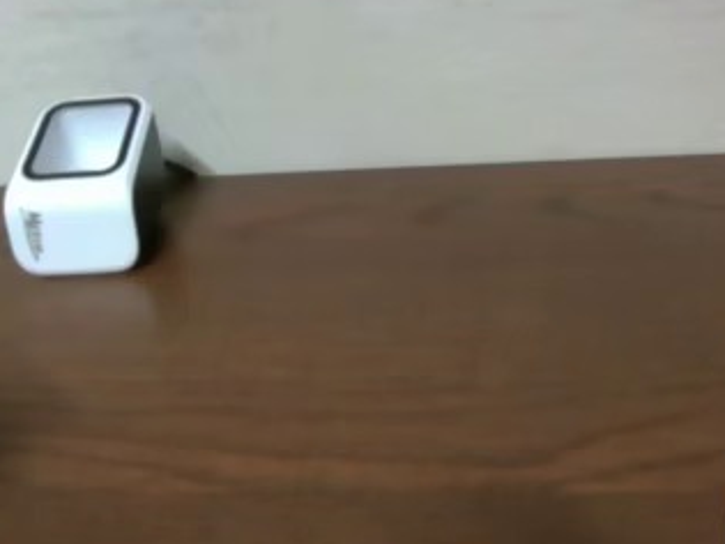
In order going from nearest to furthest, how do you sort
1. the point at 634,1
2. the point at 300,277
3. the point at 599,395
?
the point at 599,395
the point at 300,277
the point at 634,1

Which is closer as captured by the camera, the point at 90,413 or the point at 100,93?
the point at 90,413

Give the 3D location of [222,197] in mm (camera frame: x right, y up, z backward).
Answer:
(-110, 59, -584)

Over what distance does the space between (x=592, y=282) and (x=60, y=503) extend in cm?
30.9

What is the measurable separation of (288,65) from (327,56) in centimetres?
3.1

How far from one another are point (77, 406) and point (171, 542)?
0.112 meters

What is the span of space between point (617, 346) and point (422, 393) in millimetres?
107

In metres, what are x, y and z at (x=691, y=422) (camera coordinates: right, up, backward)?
(0.149, -0.068, -0.341)

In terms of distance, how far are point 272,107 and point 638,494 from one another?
0.395m

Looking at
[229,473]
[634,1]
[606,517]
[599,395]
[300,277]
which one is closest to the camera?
[606,517]

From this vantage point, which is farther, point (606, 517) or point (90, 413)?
point (90, 413)

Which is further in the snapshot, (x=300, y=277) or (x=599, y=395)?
(x=300, y=277)

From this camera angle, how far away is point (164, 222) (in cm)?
55.6

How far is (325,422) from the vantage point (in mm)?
359

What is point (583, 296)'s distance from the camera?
43.3 centimetres

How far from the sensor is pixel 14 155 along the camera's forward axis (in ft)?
2.035

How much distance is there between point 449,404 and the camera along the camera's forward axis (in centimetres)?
36.4

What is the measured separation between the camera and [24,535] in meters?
0.311

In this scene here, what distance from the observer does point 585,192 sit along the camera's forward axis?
1.784ft

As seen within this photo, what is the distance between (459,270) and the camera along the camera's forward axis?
0.468 metres

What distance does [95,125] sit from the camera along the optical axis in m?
0.509

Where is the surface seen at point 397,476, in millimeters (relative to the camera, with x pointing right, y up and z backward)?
(15, -89, -327)

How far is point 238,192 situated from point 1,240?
18.1 cm
